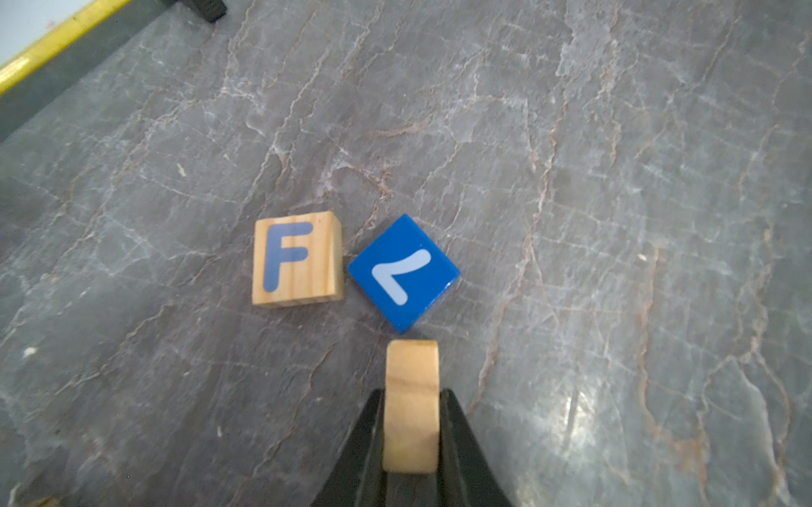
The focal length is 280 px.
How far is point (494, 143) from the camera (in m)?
0.129
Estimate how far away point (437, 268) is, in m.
0.099
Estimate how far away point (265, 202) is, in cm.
12.5
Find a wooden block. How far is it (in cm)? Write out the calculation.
Location: (404, 448)
Opposite edges: (384, 406), (438, 407)
Span in pixels = √((438 − 384)² + (407 − 406)²) = 54 px
Actual span ≈ 1.5 cm
Distance from the camera = focal length × actual span / span in pixels = 280 × 1.5 / 54 = 7.8 cm
